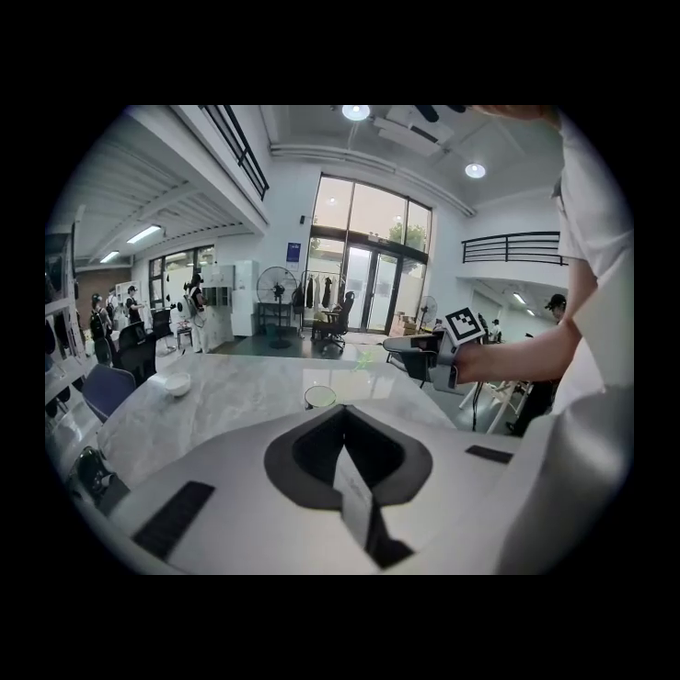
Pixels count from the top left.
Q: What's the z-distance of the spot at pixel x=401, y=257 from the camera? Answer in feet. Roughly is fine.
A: 11 ft
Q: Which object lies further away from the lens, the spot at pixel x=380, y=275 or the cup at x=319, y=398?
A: the spot at pixel x=380, y=275
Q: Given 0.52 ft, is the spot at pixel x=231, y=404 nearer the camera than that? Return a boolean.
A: false
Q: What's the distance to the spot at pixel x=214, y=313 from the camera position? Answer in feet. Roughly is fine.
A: 8 ft
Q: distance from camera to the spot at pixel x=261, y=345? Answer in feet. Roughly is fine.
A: 8 ft
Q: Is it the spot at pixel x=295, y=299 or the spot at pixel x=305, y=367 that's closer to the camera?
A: the spot at pixel x=305, y=367
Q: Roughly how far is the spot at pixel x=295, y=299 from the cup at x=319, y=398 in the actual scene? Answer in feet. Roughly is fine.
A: 10 ft
